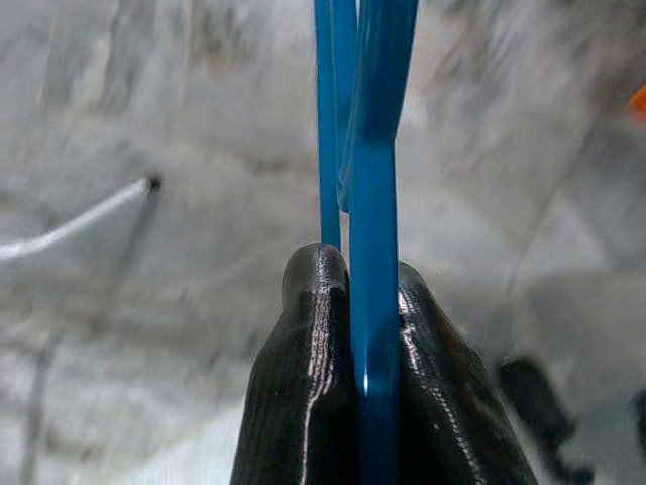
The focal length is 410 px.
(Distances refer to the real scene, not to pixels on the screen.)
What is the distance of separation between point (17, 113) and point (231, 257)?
564mm

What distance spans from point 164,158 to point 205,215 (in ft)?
0.498

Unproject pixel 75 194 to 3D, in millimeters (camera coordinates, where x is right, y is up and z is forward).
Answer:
(-476, 90, 772)

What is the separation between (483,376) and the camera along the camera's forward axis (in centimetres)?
6.1

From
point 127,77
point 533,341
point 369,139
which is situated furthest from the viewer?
point 127,77

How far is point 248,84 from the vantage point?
2.642ft

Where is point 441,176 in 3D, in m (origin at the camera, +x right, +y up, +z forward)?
(0.206, 0.116, 0.725)

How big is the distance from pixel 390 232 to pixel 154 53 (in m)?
0.946

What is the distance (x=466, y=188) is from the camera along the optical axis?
717 millimetres

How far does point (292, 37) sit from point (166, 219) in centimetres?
44.4

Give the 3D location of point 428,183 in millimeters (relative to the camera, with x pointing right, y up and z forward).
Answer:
(181, 103, 722)

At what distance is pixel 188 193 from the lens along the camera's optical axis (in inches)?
29.35

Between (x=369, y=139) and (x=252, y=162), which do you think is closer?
(x=369, y=139)

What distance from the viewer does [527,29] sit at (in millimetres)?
825

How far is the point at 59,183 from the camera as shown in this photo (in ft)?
2.572

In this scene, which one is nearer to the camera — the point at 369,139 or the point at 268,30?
the point at 369,139

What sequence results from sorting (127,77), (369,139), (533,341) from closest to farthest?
(369,139), (533,341), (127,77)

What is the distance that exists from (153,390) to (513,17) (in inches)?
38.52

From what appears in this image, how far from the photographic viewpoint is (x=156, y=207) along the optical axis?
29.22 inches

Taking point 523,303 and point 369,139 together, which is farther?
point 523,303

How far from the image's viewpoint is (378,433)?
0.058 m

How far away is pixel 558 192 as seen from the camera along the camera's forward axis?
2.365 feet

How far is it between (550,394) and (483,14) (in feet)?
2.388
